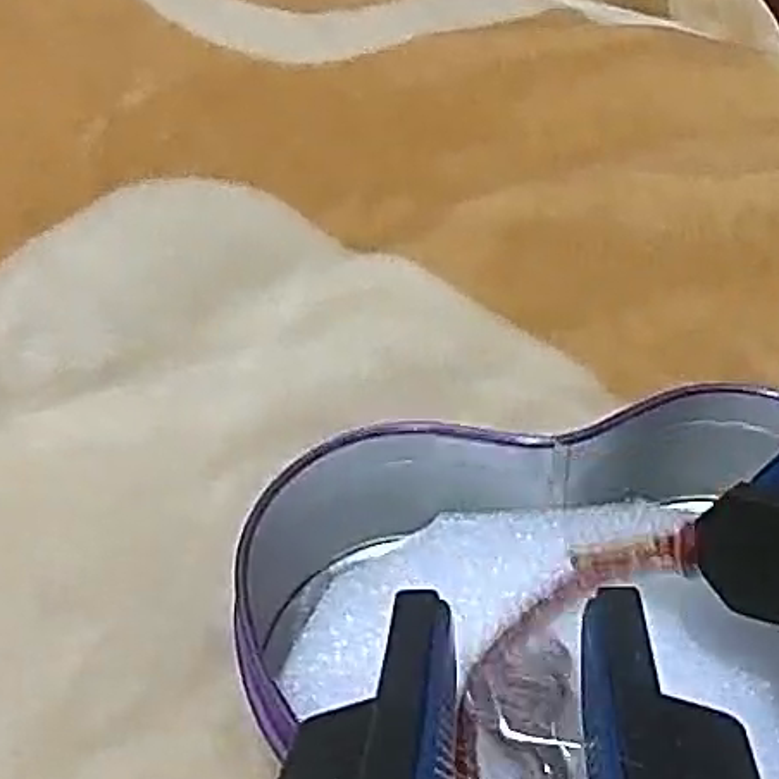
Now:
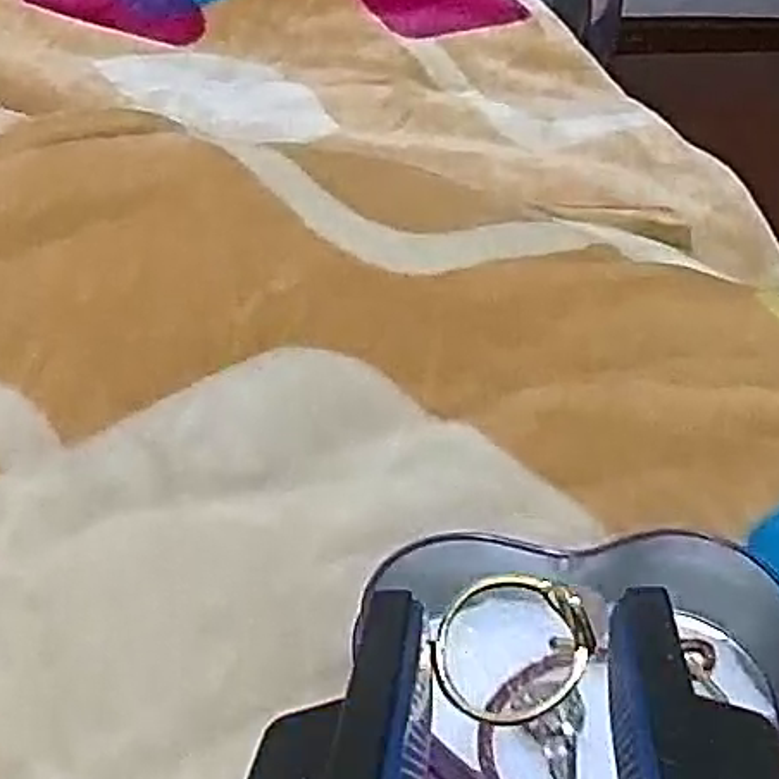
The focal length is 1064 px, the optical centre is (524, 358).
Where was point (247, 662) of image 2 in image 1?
[110, 647]
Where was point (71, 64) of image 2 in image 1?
out of view
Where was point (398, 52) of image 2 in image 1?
out of view
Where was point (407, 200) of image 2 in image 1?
out of view
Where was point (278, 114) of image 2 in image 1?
out of view
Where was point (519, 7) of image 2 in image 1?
out of view
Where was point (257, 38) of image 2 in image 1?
out of view
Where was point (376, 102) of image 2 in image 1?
out of view
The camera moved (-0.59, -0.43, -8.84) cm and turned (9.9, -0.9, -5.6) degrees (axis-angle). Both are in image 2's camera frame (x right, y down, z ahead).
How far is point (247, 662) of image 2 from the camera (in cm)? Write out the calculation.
Same point in image 1: (110, 647)
Lens distortion: too large to triangulate
Depth ≈ 23.8 cm
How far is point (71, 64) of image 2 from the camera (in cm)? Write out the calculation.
Same point in image 1: out of view, so can't triangulate
Depth ≈ 55.2 cm
